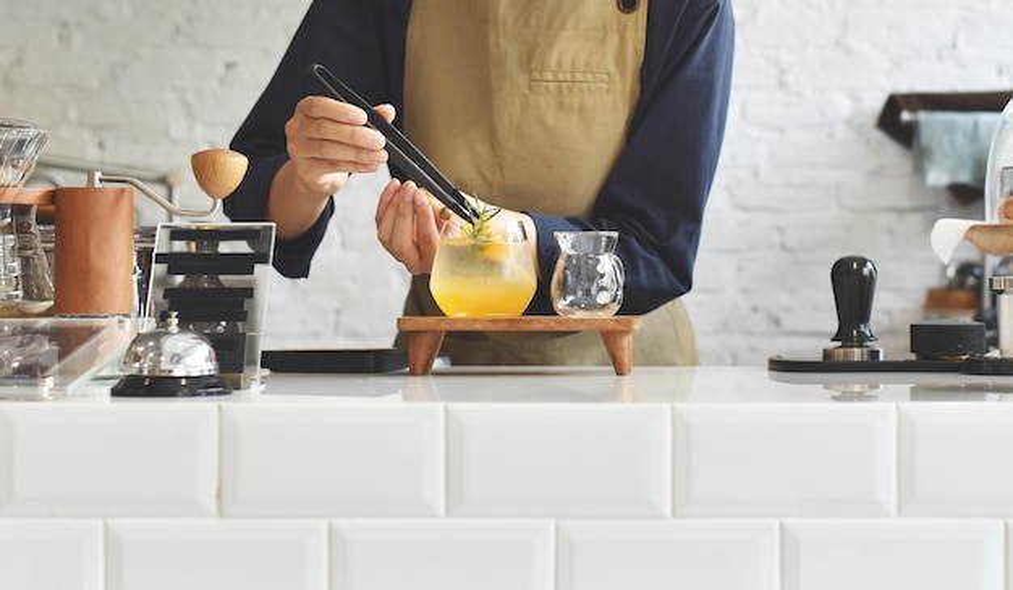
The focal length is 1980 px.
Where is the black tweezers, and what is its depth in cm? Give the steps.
Position in the image: (397, 146)
Edges: (311, 65), (471, 217)
Span in the image = sqrt((471 - 311)^2 + (217 - 65)^2) = 221 px
Physical span: about 19.9 cm
Distance = focal length * physical span / span in the image = 1980 * 19.9 / 221 = 178.3 cm
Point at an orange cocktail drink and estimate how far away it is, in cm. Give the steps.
Position in the image: (484, 273)
Edges: (429, 282), (533, 267)
Span in the image = sqrt((533 - 429)^2 + (282 - 267)^2) = 105 px
Physical span: about 9.2 cm
Distance = focal length * physical span / span in the image = 1980 * 9.2 / 105 = 173.5 cm
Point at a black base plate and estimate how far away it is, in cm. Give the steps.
Position in the image: (863, 366)
Edges: (767, 364), (963, 367)
Span in the image = sqrt((963 - 767)^2 + (367 - 364)^2) = 196 px
Physical span: about 17.1 cm
Distance = focal length * physical span / span in the image = 1980 * 17.1 / 196 = 172.7 cm
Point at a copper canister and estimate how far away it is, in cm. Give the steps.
Position in the image: (94, 251)
Edges: (93, 314), (94, 188)
Span in the image = sqrt((94 - 93)^2 + (314 - 188)^2) = 126 px
Physical span: about 9.7 cm
Distance = focal length * physical span / span in the image = 1980 * 9.7 / 126 = 152.4 cm
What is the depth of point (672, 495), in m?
1.38
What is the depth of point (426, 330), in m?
1.70
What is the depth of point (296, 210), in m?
2.13
